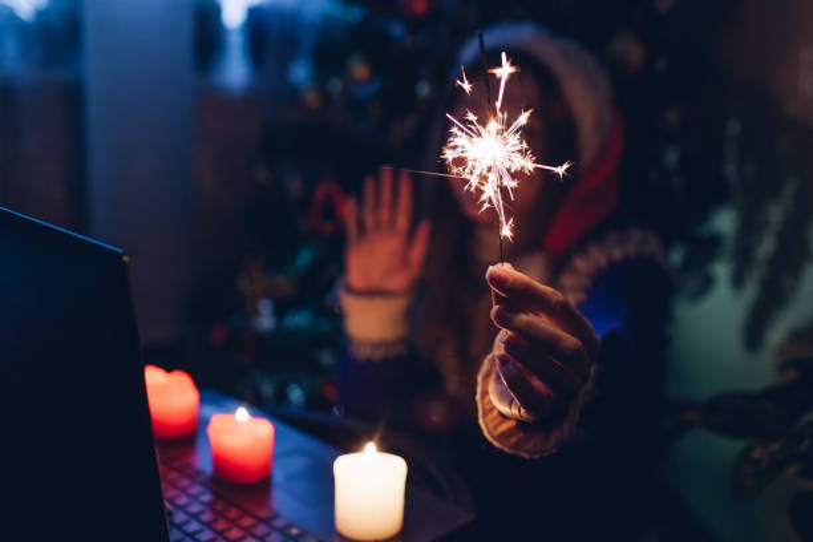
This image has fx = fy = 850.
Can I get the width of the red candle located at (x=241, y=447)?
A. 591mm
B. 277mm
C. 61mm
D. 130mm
C.
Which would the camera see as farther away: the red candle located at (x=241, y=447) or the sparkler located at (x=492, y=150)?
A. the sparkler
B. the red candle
B.
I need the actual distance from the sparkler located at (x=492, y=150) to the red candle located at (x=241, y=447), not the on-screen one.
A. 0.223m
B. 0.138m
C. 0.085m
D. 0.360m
D.
